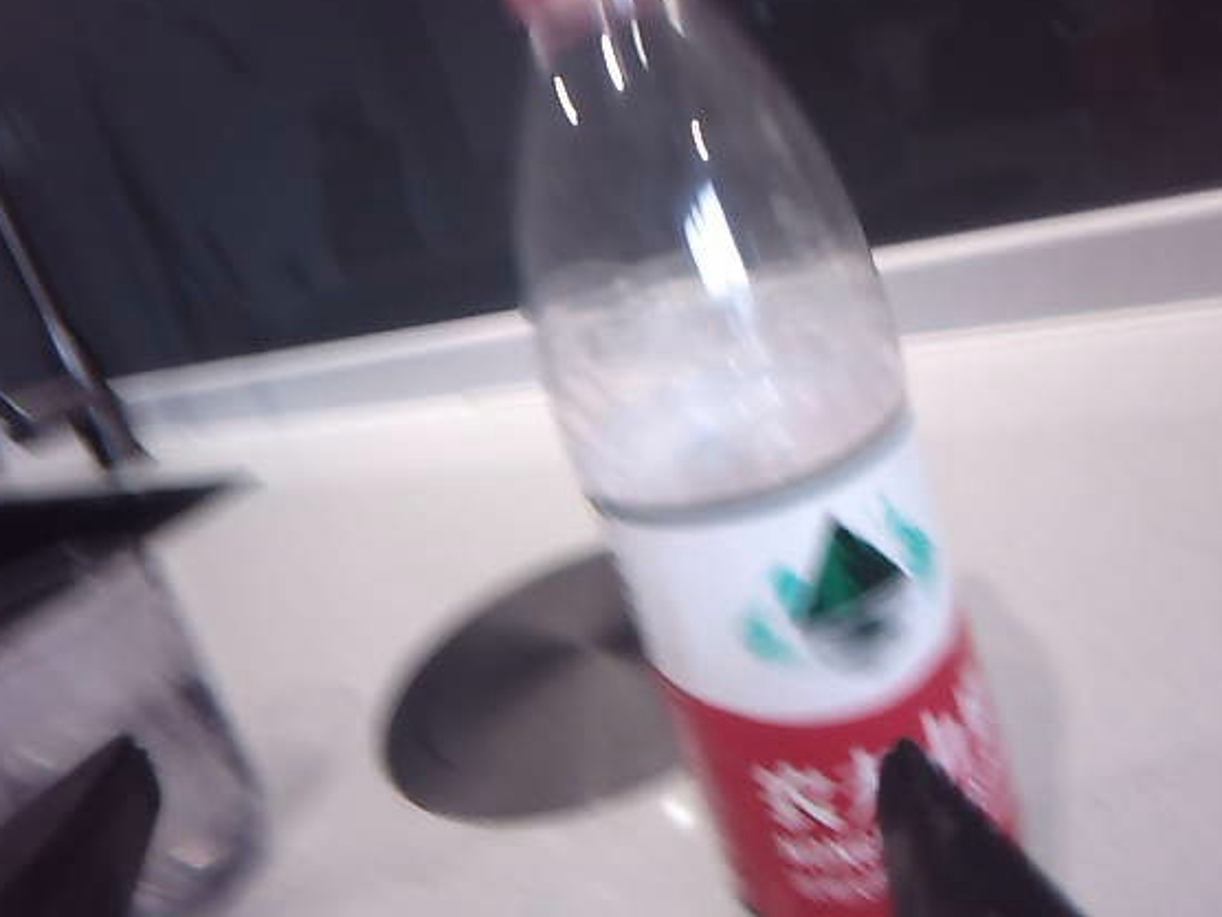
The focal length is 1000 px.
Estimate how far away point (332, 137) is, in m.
0.75
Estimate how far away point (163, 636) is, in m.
0.30
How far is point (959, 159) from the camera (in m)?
0.56
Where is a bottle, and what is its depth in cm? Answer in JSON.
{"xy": [706, 302], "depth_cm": 15.8}
